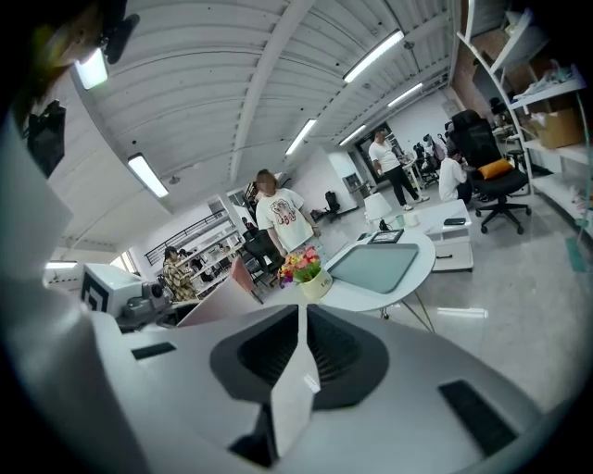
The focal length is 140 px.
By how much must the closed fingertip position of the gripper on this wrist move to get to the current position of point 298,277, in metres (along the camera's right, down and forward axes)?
(-0.001, 0.095, 0.384)

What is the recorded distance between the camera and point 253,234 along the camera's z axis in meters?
2.173

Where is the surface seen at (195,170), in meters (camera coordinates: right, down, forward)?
(-2.237, -1.381, 2.387)

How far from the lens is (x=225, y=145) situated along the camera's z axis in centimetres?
229.9

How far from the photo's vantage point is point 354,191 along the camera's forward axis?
188.19 inches

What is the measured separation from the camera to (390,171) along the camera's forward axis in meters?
2.205

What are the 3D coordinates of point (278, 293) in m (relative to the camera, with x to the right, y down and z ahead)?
(-0.376, 0.955, 2.228)

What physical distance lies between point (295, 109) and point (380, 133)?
174.8 cm

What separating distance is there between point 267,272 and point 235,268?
54.2cm

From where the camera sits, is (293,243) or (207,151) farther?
(207,151)

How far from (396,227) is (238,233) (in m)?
3.595

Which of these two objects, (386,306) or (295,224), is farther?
(295,224)

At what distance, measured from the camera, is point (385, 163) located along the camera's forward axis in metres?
2.148

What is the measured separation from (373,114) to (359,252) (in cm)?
553.6

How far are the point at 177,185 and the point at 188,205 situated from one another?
842 mm

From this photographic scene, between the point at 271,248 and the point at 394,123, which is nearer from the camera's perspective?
the point at 271,248

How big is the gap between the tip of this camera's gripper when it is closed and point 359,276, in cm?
43.7

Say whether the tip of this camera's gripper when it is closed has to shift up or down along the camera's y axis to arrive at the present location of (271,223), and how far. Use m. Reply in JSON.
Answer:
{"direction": "up", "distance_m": 0.177}

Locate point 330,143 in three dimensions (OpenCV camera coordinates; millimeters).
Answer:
(1142, -3594, 4825)

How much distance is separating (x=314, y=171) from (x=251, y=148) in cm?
301.4

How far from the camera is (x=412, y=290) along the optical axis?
11.32 inches

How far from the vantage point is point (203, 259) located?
2.848 metres

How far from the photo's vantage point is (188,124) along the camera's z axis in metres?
1.350

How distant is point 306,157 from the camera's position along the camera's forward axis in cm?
503.9

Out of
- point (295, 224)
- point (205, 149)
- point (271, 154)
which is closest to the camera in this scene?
point (295, 224)

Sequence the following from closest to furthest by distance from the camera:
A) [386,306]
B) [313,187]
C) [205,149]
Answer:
[386,306] → [205,149] → [313,187]

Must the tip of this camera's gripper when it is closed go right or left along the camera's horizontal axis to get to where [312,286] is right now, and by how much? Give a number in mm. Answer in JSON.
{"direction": "right", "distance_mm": 50}
